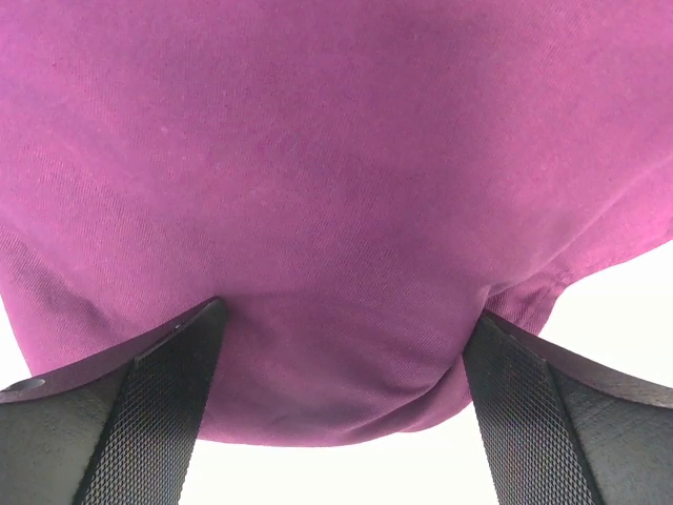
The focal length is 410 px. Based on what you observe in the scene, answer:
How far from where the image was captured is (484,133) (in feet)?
0.354

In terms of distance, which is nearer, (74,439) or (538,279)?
(74,439)

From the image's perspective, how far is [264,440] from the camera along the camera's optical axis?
16.0cm

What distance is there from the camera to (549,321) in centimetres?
17.1

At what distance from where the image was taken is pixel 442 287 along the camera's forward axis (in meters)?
0.127

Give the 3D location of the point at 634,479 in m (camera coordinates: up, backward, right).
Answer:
(-0.034, -0.063, 0.045)

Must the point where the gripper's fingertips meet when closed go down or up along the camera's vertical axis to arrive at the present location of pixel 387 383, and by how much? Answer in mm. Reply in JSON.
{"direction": "down", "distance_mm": 24}

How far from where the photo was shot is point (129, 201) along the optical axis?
128 millimetres

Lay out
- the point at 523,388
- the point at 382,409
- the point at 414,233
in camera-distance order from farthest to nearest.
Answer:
the point at 382,409
the point at 414,233
the point at 523,388

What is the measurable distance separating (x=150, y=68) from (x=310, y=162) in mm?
49

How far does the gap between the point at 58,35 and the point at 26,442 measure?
102 millimetres

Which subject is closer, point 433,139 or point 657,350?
point 433,139

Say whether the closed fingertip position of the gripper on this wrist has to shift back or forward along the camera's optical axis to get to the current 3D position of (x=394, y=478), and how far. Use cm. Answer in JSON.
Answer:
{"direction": "forward", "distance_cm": 9.9}

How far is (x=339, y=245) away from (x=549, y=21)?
0.257 ft

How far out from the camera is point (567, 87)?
105mm

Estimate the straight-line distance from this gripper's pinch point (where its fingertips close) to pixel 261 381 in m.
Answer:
0.039

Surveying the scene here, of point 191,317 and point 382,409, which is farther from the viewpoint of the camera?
point 382,409

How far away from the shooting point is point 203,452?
0.940 feet

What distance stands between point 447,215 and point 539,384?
0.051 m

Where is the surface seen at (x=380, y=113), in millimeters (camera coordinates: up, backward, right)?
(37, -108, 10)

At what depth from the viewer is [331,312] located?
135mm

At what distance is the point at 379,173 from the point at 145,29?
0.071 metres

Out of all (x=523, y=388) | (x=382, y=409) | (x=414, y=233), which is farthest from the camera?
(x=382, y=409)

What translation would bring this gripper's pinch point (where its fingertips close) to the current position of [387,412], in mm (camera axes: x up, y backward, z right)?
(-37, -1, 17)

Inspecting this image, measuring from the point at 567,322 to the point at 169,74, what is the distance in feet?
0.558

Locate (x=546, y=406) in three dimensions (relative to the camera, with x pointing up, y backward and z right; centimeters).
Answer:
(-3.2, -8.7, 4.3)

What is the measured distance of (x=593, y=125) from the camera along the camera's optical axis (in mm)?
111
